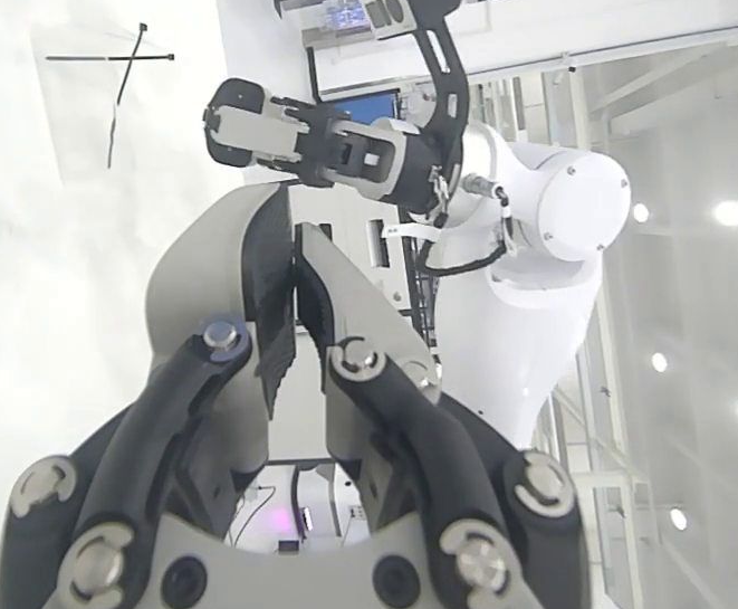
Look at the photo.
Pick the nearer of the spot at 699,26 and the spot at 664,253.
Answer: The spot at 699,26
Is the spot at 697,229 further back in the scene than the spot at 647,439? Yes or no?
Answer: No
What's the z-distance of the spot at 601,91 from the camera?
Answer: Roughly 15.5 feet
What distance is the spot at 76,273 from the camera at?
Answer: Roughly 0.9 feet
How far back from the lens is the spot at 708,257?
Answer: Roughly 13.5 feet
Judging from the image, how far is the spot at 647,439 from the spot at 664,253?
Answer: Roughly 5.6 feet
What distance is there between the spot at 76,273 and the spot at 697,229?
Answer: Roughly 15.4 feet
